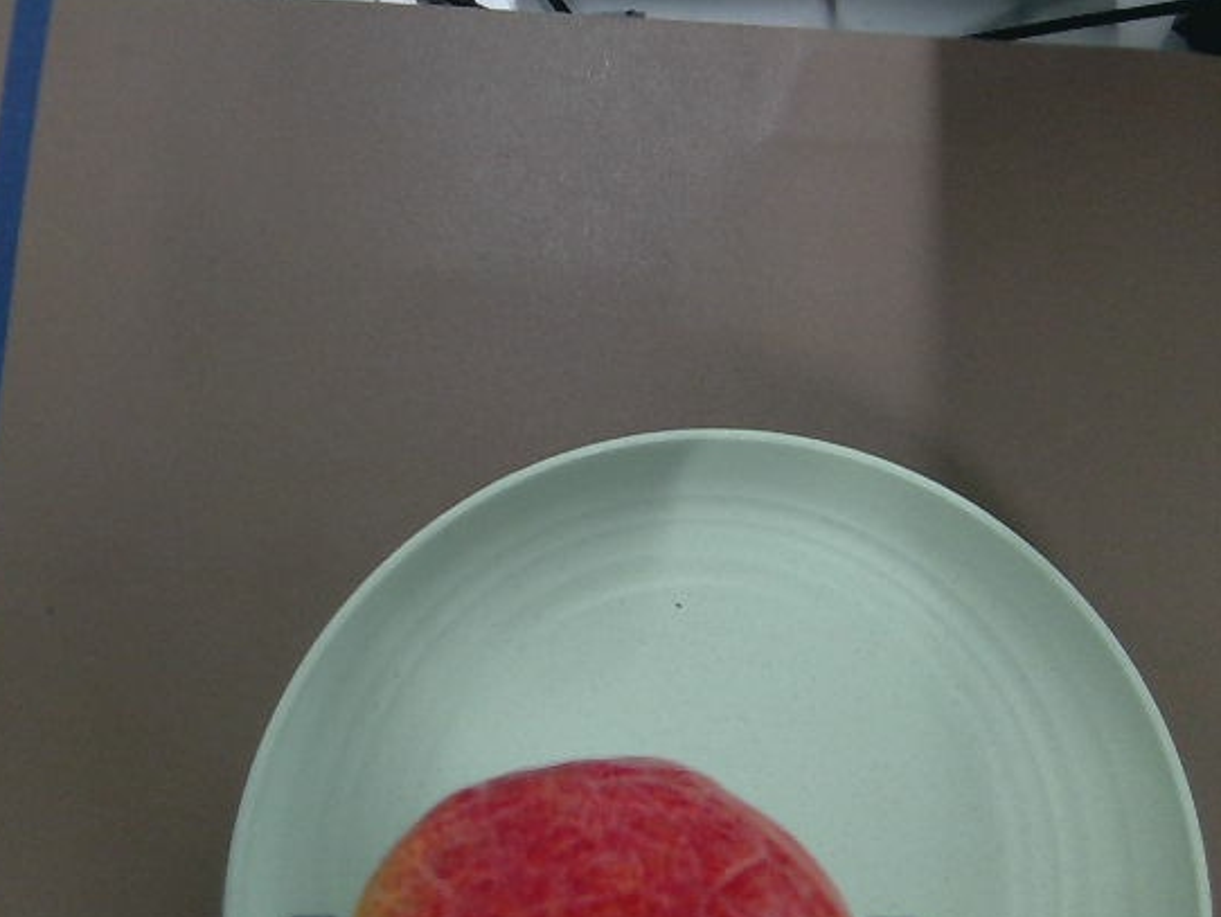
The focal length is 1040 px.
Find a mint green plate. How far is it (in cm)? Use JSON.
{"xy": [776, 613], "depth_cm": 26.8}
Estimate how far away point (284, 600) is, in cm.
27.5
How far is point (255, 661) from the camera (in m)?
0.27
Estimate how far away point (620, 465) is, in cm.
25.6
